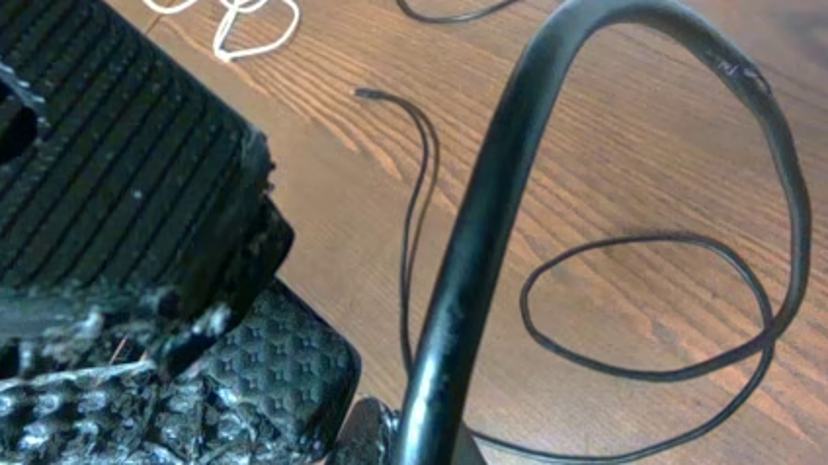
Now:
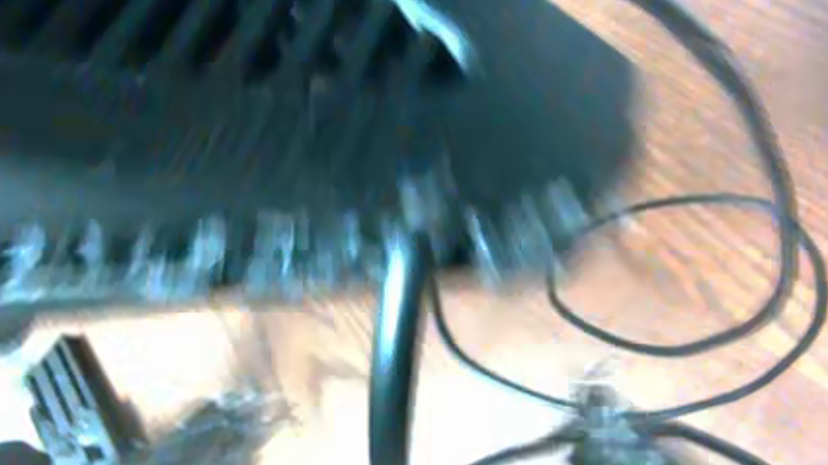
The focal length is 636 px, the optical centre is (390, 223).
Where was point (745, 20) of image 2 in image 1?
[678, 74]
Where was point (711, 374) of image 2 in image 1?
[671, 414]
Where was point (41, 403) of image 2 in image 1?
out of view
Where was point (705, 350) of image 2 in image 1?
[666, 383]
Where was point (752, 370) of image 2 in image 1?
[710, 408]
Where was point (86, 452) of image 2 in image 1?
out of view
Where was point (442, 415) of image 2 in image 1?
out of view
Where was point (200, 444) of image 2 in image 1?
on the gripper
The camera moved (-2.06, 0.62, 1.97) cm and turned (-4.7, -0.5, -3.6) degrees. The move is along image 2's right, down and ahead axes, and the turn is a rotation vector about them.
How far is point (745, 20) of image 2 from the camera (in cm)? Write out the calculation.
Same point in image 1: (678, 74)
Lens distortion: small
Corrected for the turn = (678, 74) rotated by (4.7, 0.5, 3.6) degrees = (702, 36)
Shift in x = 702 − 745 = -43 px
Pixels from centre = 702 − 390 = 312 px
Depth = (focal length × move right − pixels from centre × move ahead) ÷ shift = (636 × (-2.06) − 312 × 1.97) ÷ (-43) = (-1310.16 − 614.64) ÷ (-43) = -1924.8 ÷ (-43) = 44.8 cm
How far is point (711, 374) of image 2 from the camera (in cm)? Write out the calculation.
Same point in image 1: (671, 414)
Lens distortion: small
Corrected for the turn = (671, 414) rotated by (4.7, 0.5, 3.6) degrees = (661, 376)
Shift in x = 661 − 711 = -50 px
Pixels from centre = 661 − 390 = 271 px
Depth = (focal length × move right − pixels from centre × move ahead) ÷ shift = (636 × (-2.06) − 271 × 1.97) ÷ (-50) = (-1310.16 − 533.87) ÷ (-50) = -1844.03 ÷ (-50) = 36.9 cm
